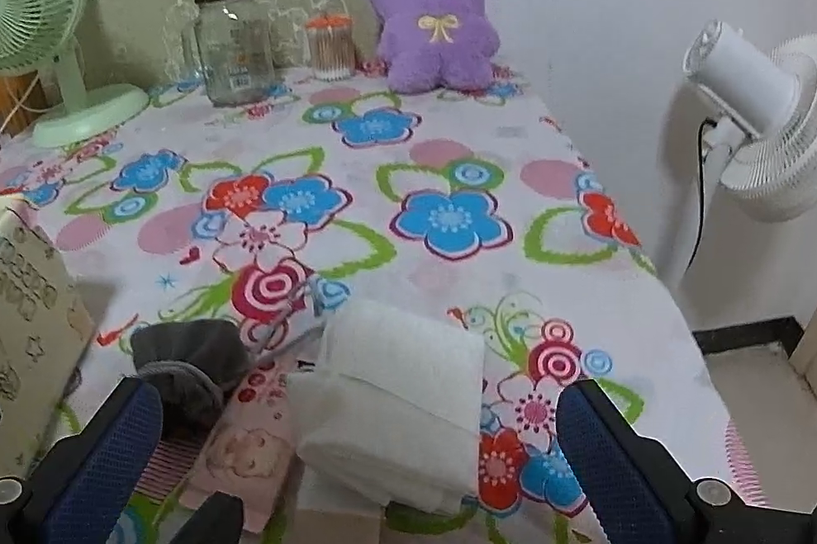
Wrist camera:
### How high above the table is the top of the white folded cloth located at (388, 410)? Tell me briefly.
Its top is 0.056 m up.

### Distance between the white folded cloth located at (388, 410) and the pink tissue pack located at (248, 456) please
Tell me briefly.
Roughly 0.068 m in a straight line.

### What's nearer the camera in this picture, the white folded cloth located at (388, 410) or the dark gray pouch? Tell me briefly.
The white folded cloth is in front.

